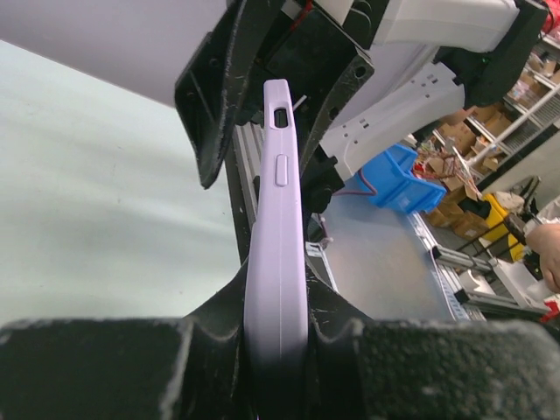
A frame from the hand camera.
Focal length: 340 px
Using depth, how far is the spot at column 129, row 183 from the spot at column 144, row 126 (inches)? Tell me briefly.
Answer:
My estimate is 5.7 in.
Which would the camera see as farther away: the spot at column 290, row 224 or the spot at column 179, row 158? Tell me briefly.
Answer:
The spot at column 179, row 158 is more distant.
Tell me the distance from the viewpoint to the spot at column 144, row 126. (Unit: inches) Tell me briefly.
Answer:
The depth is 22.0 in.
the depth at the spot at column 198, row 294 (inches)? Tell me briefly.
Answer:
The depth is 15.7 in.
What depth would a depth sensor at the camera report for the spot at column 129, row 183 (inches)? Tell me briefly.
Answer:
18.0 in.
Looking at this photo, is the spot at column 17, row 176 or the spot at column 212, row 369 farther from where the picture was taken? Tell me briefly.
Answer:
The spot at column 17, row 176 sits farther back.
